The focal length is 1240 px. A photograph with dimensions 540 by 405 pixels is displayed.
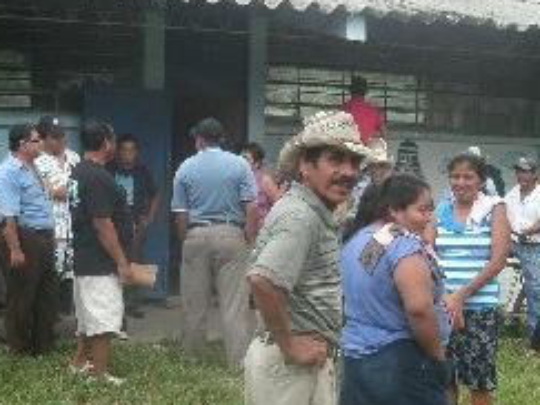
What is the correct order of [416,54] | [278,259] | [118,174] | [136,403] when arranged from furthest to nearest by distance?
[416,54] → [118,174] → [136,403] → [278,259]

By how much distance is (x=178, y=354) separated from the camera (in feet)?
29.6

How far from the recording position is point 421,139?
43.8ft

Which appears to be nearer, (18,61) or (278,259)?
(278,259)

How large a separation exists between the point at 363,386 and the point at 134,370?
378 centimetres

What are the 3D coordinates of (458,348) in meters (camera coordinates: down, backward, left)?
(0.73, -6.22, -0.94)

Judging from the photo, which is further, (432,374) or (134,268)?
(134,268)

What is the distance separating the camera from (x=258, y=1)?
399 inches

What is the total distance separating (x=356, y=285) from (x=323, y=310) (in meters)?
0.85

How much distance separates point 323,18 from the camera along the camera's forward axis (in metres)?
10.8

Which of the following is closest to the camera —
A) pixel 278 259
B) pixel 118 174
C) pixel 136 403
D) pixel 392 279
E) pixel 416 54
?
pixel 278 259

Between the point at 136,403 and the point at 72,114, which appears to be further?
the point at 72,114

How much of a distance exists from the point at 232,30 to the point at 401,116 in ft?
7.41

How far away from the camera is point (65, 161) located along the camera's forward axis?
9.28 meters

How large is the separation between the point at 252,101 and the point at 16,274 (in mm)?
4464

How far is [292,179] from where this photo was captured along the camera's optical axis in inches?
166

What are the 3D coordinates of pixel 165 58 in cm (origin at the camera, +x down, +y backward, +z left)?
(-138, -1204, 101)

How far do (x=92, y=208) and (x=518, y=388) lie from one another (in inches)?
121

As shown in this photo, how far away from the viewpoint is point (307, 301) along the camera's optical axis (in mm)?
4061

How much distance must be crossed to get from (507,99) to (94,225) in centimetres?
739

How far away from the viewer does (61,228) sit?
894cm

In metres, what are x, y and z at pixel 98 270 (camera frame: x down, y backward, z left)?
(0.44, -7.96, 1.10)

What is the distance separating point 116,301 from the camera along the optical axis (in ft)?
26.0
